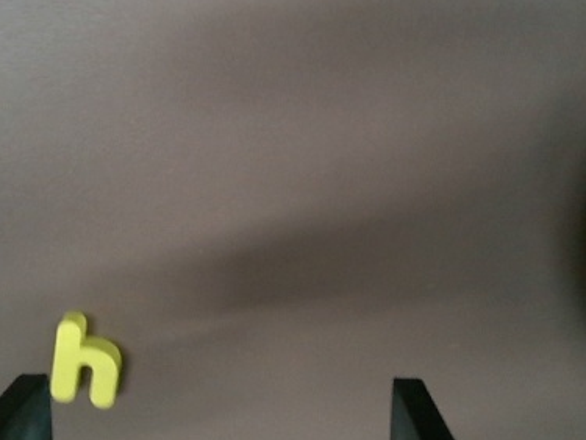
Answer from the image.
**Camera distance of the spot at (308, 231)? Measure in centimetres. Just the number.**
21.3

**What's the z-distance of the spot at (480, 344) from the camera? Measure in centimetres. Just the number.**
23.2

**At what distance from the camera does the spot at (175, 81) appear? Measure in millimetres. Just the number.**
192

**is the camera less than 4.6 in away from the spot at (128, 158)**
Nope

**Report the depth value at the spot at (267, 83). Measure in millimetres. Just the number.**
194

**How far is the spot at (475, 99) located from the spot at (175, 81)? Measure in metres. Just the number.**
0.099

